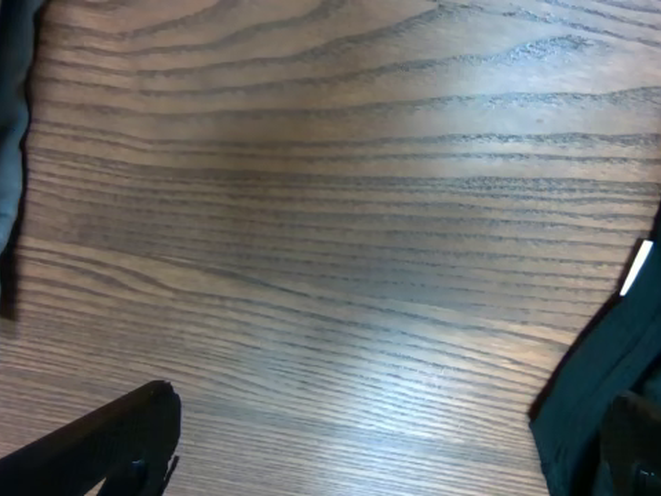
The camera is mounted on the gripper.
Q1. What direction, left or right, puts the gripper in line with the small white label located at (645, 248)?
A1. right

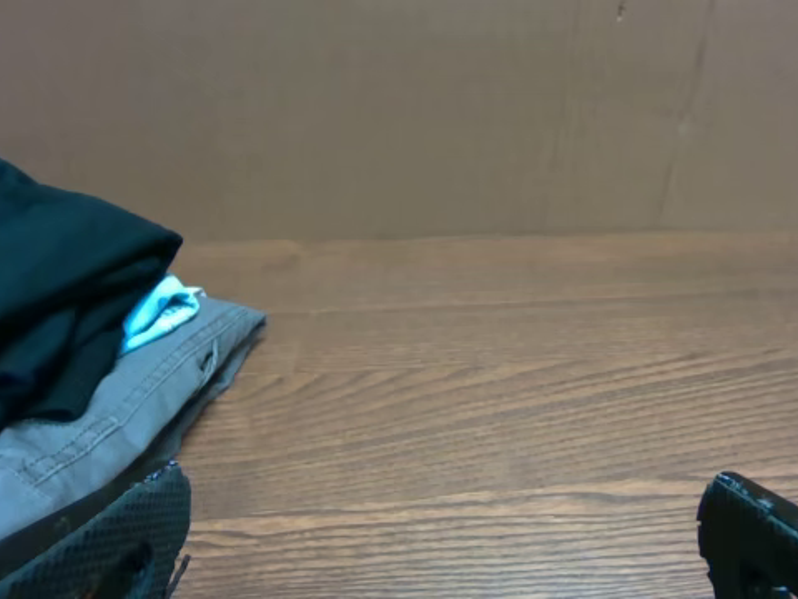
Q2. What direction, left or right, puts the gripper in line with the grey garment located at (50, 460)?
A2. left

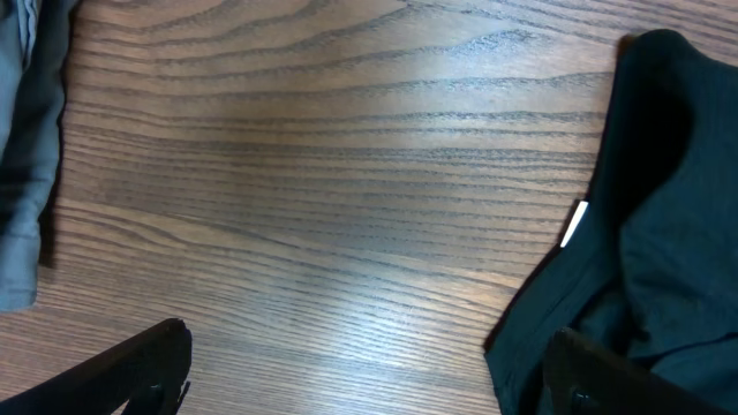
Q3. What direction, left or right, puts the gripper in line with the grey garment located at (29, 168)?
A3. left

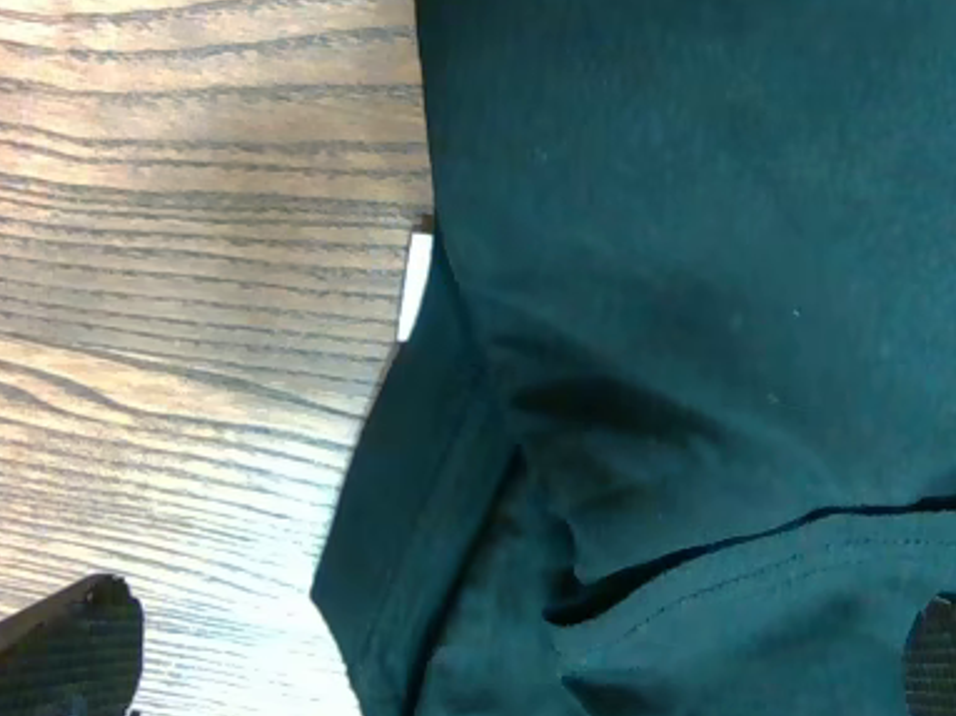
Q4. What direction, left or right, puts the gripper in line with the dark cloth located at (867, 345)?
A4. right

